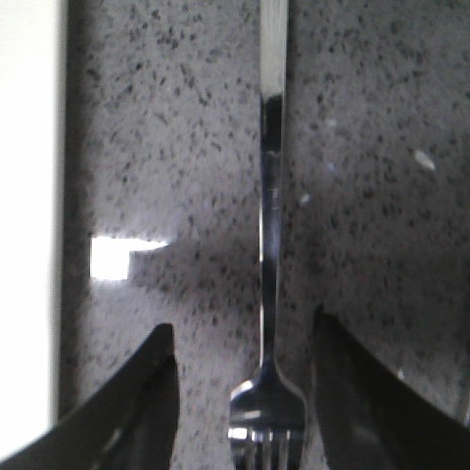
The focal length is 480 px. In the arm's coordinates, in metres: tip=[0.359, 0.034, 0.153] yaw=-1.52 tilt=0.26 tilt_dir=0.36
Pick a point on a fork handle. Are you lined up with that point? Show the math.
Fork handle: at (270, 249)
Spot straight below the gripper: (256, 311)
Error right in the picture ≈ 0.005 m
Error up in the picture ≈ 0.020 m
Picture right, in the arm's axes = (cos(yaw), sin(yaw)) = (cos(-1.52), sin(-1.52)) = (0.051, -0.999)
Picture up, in the arm's axes = (-sin(yaw), cos(yaw)) = (0.999, 0.051)
Move = error right · picture right + error up · picture up = 0.005 · (0.051, -0.999) + 0.020 · (0.999, 0.051) = (0.020, -0.004) m
Target = tip + move = (0.359, 0.034) + (0.020, -0.004) = (0.379, 0.030) m
Distance to move = √(0.020² + (-0.004)²) = 0.02040 m
Lined up (within 0.02 m)? 0.02040 ≥ 0.02, so no
